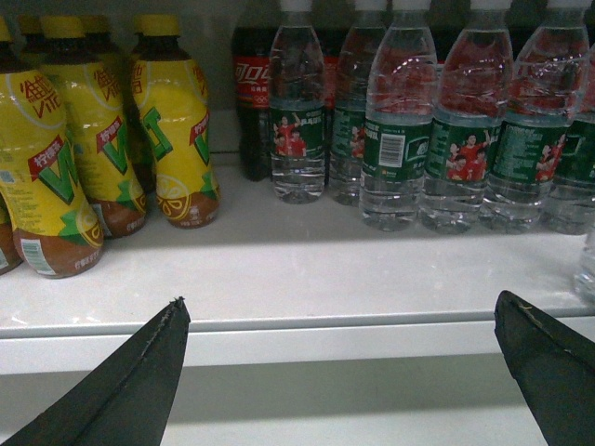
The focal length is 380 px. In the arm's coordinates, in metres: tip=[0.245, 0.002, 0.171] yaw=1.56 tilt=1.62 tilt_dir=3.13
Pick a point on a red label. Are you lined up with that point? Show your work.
Red label: at (250, 93)
Going straight down, the gripper lands: below the image
Offset right in the image ≈ -0.074 m
Offset up in the image ≈ 0.399 m
Image right, in the arm's axes = (cos(yaw), sin(yaw)) = (cos(1.56), sin(1.56)) = (0.011, 1.000)
Image up, in the arm's axes = (-sin(yaw), cos(yaw)) = (-1.000, 0.011)
Move = offset right × image right + offset up × image up = -0.074 × (0.011, 1.000) + 0.399 × (-1.000, 0.011) = (-0.400, -0.070) m
Target = tip + move = (0.245, 0.002) + (-0.400, -0.070) = (-0.155, -0.068) m
Length of the move = √((-0.400)² + (-0.070)²) = 0.406 m
Lined up (within 0.02 m)? 0.406 ≥ 0.02, so no
